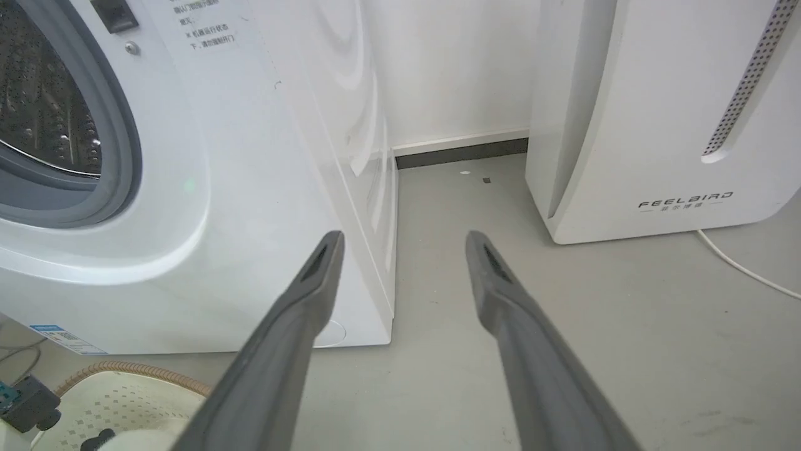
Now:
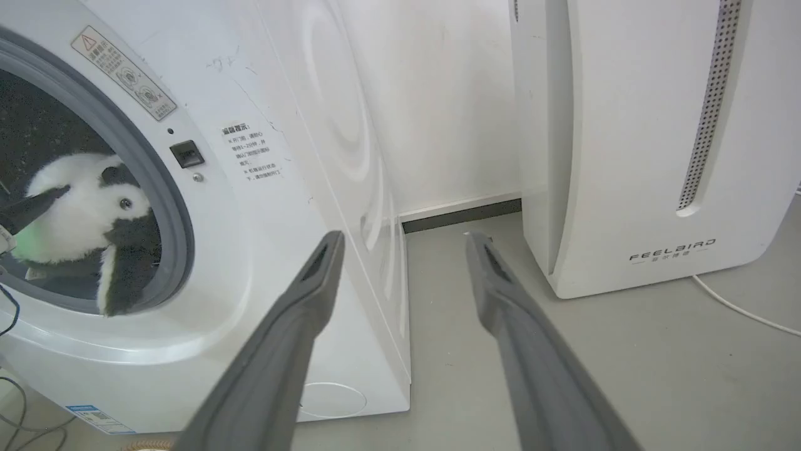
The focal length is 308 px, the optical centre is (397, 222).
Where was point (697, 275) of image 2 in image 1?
[702, 230]
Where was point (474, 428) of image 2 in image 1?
[454, 366]
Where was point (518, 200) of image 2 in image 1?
[524, 140]
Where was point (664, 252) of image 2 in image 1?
[677, 201]
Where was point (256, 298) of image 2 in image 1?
[218, 215]
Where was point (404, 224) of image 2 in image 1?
[398, 158]
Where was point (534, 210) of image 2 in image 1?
[541, 150]
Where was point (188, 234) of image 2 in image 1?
[130, 131]
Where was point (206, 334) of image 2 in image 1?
[167, 256]
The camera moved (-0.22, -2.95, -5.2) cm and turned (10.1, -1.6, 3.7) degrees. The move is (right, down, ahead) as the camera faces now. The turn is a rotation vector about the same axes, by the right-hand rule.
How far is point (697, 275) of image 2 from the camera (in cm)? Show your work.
Same point in image 1: (702, 230)
Lens distortion: too large to triangulate
Estimated depth ≈ 56.0 cm
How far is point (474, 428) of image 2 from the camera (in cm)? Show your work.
Same point in image 1: (454, 366)
Lens distortion: small
Corrected for the turn = (454, 366) rotated by (-10.1, 1.6, -3.7) degrees = (482, 435)
Disparity in x = 482 − 474 = 8 px, too small to triangulate
Estimated depth ≈ 46.6 cm
